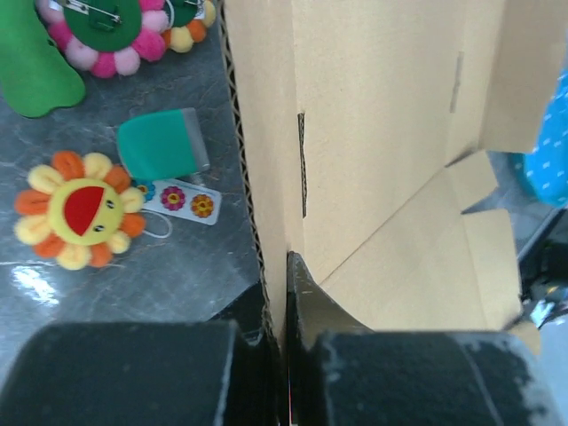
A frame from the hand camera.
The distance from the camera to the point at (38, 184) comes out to 18.8 centimetres.
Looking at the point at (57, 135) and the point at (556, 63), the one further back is the point at (556, 63).
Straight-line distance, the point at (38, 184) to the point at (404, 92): 23.8 centimetres.
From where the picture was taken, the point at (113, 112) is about 22.4 centimetres away.
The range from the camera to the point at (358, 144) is 22.0 centimetres.
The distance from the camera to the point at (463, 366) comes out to 3.1 centimetres.
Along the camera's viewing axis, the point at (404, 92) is 24.7 centimetres out.
